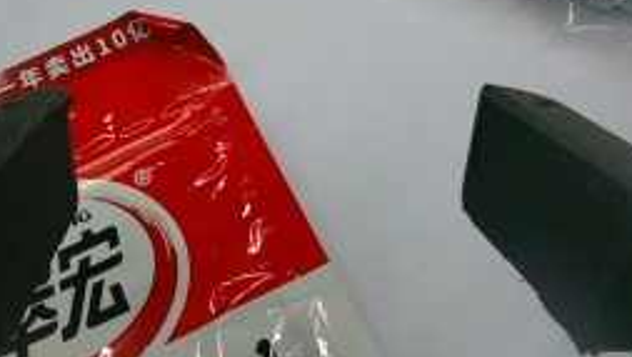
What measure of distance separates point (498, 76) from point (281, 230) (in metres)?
0.115

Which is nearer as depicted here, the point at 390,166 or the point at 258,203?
the point at 258,203

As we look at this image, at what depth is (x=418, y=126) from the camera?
20.5 cm

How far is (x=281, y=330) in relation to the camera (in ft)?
0.495

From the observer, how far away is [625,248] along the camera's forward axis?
8.1 centimetres

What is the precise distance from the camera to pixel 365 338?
15.1cm

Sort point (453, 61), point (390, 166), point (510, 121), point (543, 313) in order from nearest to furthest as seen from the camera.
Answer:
point (510, 121), point (543, 313), point (390, 166), point (453, 61)

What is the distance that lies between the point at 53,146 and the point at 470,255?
0.434 ft

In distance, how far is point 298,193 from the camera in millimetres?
186

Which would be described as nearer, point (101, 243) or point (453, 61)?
point (101, 243)

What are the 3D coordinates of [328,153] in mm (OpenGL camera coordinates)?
(4, 9, -196)

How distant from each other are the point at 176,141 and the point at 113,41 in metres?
0.040

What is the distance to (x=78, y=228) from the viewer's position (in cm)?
15.6

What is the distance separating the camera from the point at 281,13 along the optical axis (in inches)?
9.23

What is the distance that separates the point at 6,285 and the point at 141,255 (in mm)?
82

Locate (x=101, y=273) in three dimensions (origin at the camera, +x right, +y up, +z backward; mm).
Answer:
(-63, -28, -153)

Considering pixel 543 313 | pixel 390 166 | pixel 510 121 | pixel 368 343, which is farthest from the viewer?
pixel 390 166

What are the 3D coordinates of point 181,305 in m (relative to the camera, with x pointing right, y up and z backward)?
(-0.038, -0.036, -0.152)

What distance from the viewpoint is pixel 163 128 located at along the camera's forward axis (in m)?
0.167

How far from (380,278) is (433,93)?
0.080 m

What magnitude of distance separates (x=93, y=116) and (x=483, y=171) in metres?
0.118

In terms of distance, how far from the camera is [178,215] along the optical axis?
160mm

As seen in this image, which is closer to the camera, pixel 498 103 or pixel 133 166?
pixel 498 103
